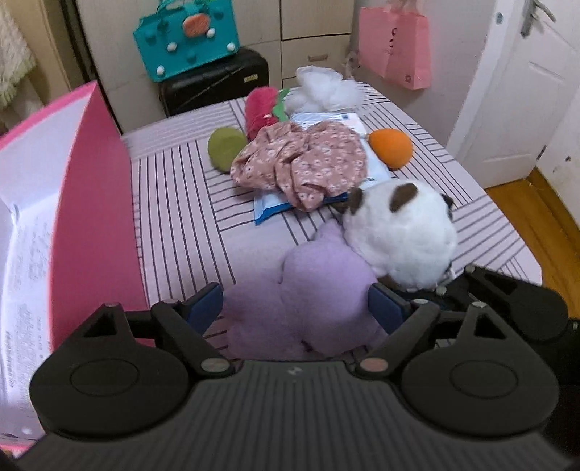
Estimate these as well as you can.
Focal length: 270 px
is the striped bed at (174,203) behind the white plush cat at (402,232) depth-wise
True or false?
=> true
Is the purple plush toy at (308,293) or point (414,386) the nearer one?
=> point (414,386)
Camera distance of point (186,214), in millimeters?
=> about 228 millimeters
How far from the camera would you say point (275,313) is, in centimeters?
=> about 15.1 centimeters
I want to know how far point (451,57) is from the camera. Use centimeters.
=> about 59.5 centimeters
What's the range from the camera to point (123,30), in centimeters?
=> about 57.8 centimeters
